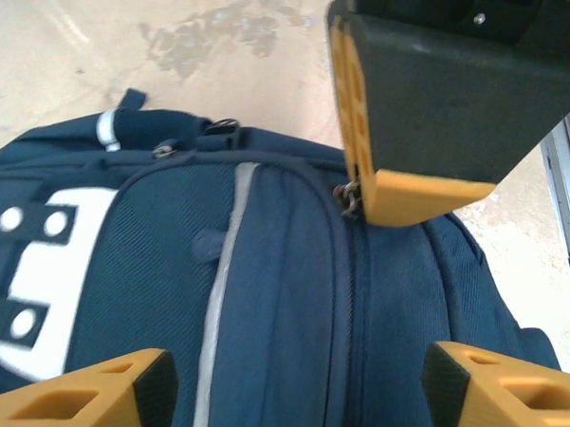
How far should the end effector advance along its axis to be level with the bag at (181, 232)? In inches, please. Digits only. 3.5
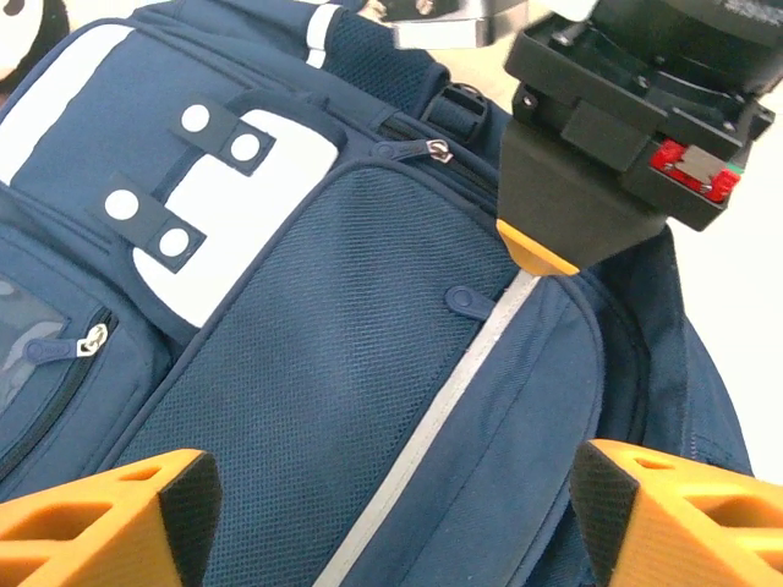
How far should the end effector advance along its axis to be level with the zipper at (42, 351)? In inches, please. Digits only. 4.8
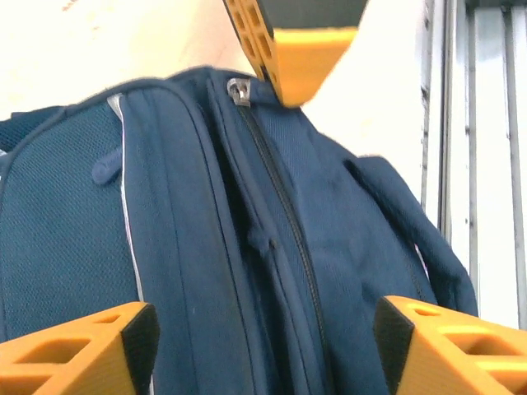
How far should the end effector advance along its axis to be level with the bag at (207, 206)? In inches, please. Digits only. 2.2
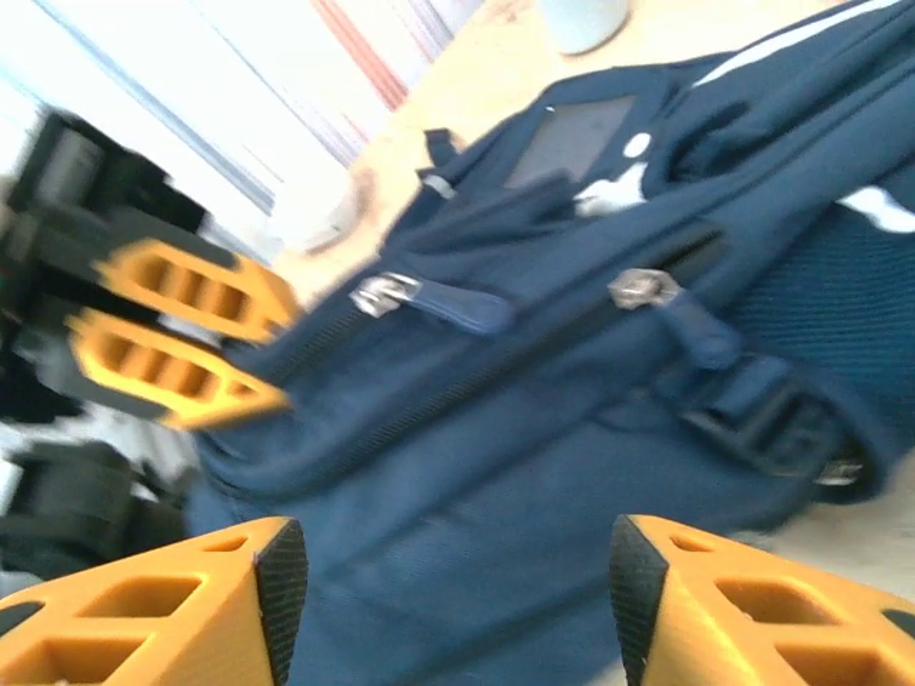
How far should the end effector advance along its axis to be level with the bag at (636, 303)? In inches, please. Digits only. 3.3
